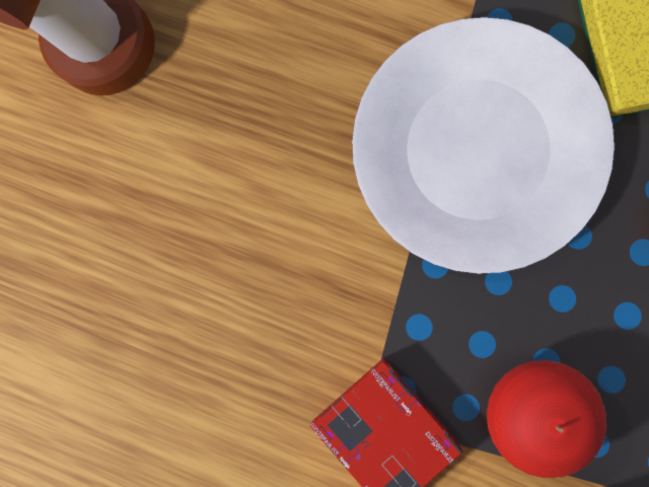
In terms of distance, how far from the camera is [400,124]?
571 millimetres

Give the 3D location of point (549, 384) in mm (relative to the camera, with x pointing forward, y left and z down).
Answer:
(495, -147, 92)

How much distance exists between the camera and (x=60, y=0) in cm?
47.3

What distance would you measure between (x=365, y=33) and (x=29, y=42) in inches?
10.64

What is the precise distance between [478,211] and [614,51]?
5.82 inches

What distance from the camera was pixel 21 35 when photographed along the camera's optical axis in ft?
1.998

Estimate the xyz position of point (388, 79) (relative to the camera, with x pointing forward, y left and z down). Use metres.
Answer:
(0.562, -0.048, -0.122)

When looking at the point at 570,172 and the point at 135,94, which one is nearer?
the point at 570,172

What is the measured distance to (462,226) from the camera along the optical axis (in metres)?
0.563

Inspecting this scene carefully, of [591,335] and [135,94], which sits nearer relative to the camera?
[591,335]

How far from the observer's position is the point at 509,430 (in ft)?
1.632

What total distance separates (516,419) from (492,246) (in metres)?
0.128

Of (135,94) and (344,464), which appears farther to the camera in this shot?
(135,94)

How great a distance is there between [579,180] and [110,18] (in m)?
0.361

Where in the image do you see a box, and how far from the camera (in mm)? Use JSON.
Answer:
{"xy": [385, 432], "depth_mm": 538}

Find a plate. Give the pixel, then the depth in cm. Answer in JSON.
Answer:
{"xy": [483, 145], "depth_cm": 56.9}

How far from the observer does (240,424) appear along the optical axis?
1.886ft

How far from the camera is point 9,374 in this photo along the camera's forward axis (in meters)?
0.592

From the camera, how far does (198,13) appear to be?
1.964ft
